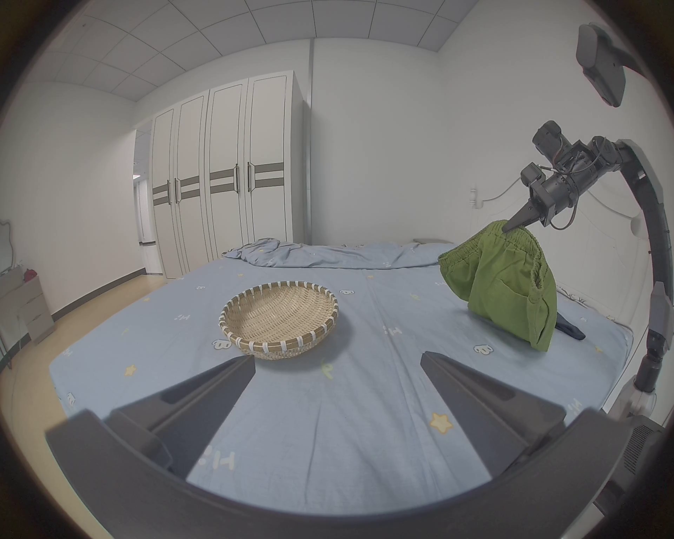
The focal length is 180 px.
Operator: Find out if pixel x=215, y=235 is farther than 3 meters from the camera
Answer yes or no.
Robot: no
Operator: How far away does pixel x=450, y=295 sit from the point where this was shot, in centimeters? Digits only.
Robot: 60.6
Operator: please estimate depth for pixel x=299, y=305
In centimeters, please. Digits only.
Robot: 50.9
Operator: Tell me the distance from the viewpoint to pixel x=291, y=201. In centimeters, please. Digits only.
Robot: 134.5
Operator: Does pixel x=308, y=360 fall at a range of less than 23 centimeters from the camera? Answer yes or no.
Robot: no
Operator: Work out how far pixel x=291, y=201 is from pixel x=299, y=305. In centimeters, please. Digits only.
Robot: 107.6
